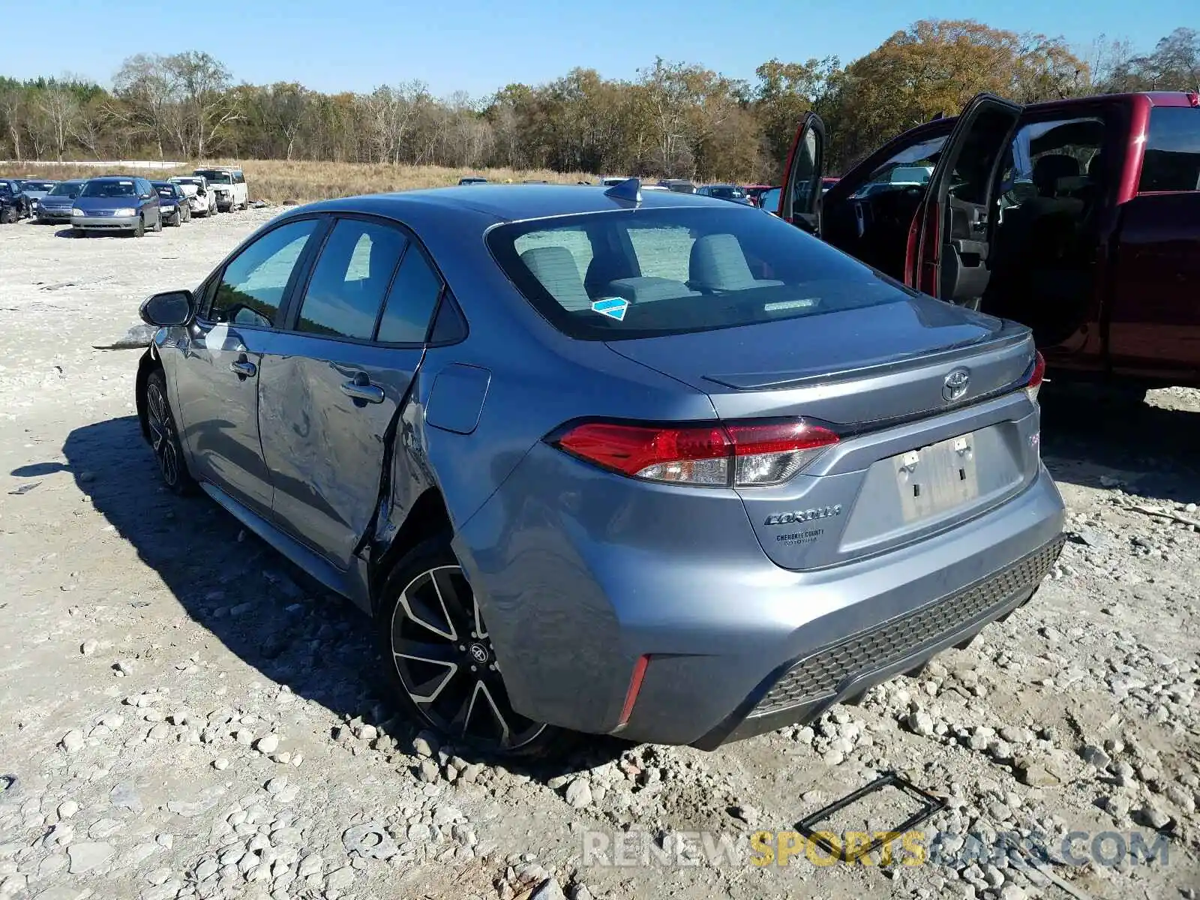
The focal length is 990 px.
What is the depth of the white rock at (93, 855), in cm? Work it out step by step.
Edge pixels: (67, 853), (113, 853)
True span ≈ 11.8 cm
Apparent span = 113 - 67 = 46 px
Depth = focal length × true span / apparent span = 990 × 11.8 / 46 = 254.0 cm
